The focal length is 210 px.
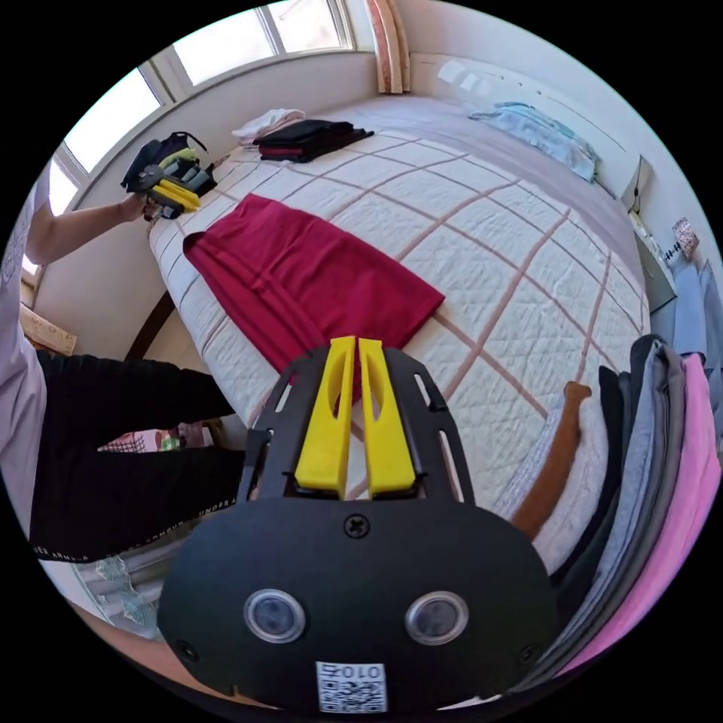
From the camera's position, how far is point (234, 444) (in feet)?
2.856

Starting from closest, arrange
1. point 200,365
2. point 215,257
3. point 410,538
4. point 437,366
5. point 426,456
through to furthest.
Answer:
point 410,538, point 426,456, point 437,366, point 215,257, point 200,365

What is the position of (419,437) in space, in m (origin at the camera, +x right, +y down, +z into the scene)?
(0.020, 0.024, 0.072)

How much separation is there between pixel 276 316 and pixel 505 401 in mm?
356

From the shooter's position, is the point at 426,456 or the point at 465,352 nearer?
the point at 426,456

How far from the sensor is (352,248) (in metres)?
0.317

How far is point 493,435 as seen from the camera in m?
0.236

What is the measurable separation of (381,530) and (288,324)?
29.6 centimetres

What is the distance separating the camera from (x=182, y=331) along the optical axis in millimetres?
1061

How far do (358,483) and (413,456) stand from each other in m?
0.210

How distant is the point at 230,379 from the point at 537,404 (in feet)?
1.558

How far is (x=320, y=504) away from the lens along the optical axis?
0.161 ft

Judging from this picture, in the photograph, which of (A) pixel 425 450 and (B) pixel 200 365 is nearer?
(A) pixel 425 450

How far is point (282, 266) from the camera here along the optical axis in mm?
328

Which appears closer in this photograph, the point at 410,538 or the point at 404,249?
the point at 410,538

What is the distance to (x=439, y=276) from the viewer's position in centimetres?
30.0

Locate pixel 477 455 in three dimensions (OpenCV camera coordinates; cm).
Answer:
(14.5, 11.0, 23.2)

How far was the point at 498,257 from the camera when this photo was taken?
0.978ft

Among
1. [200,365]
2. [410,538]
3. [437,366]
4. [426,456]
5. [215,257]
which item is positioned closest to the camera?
[410,538]

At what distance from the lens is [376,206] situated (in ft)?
1.166

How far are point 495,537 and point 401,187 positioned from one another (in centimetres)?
56.3

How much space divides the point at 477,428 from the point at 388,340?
6.46 inches

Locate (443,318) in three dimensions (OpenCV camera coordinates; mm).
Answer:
(113, -71, 282)
